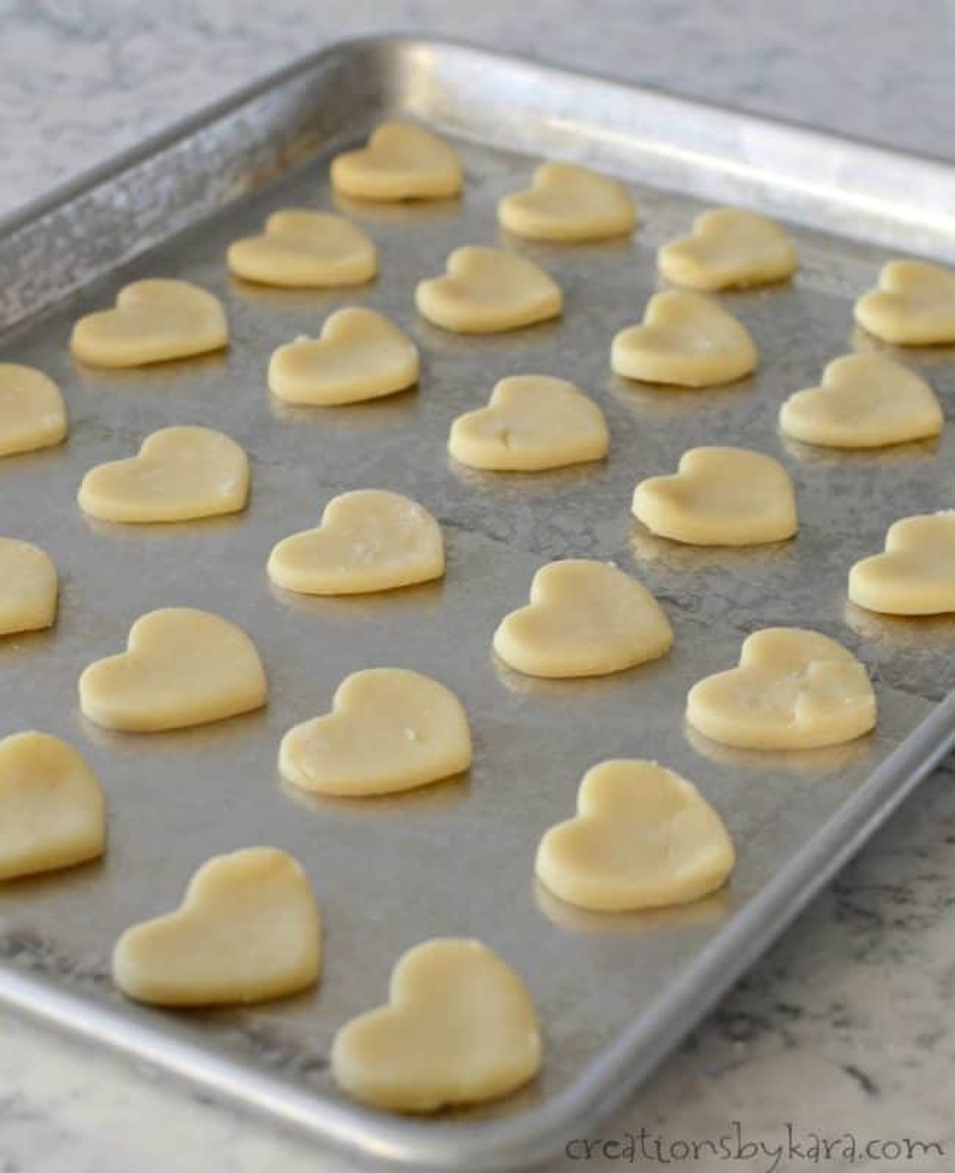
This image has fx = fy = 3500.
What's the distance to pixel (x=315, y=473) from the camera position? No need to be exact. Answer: The depth of pixel (x=315, y=473) is 104 centimeters.
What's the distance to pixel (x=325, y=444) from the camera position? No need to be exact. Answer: The depth of pixel (x=325, y=444) is 106 centimeters.
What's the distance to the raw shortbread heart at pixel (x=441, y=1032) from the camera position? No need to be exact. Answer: The depth of the raw shortbread heart at pixel (x=441, y=1032) is 80 centimeters.
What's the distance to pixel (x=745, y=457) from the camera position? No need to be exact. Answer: The depth of pixel (x=745, y=457) is 103 centimeters.
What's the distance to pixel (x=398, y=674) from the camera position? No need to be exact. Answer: The depth of pixel (x=398, y=674) is 93 centimeters.
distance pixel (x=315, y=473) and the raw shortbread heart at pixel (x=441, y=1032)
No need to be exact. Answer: The distance from pixel (x=315, y=473) to the raw shortbread heart at pixel (x=441, y=1032) is 28 centimeters.
